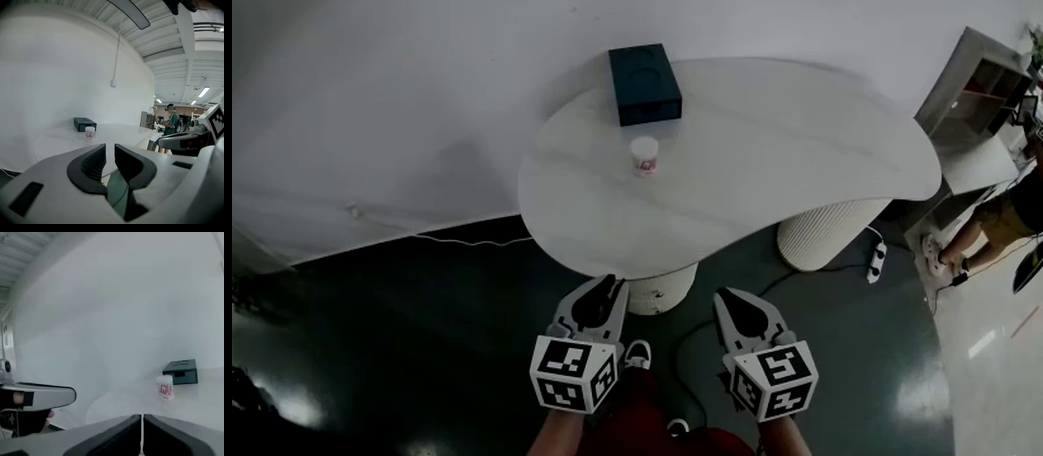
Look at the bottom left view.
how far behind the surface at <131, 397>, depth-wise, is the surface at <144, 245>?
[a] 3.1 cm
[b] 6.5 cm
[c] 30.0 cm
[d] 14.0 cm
c
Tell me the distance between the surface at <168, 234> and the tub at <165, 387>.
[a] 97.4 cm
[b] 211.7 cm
a
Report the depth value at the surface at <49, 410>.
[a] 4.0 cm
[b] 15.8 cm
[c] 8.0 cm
b
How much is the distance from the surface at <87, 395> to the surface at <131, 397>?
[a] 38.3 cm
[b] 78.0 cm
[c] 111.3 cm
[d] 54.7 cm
b
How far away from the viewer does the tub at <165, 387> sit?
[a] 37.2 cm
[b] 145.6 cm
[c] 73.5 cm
a
